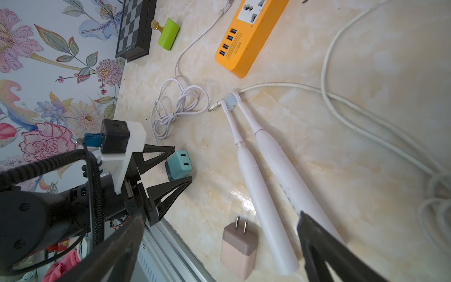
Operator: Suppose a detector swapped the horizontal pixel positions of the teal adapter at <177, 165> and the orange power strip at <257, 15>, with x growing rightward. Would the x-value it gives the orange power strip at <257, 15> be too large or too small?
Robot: too small
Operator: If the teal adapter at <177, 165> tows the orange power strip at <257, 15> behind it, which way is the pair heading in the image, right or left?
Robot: left
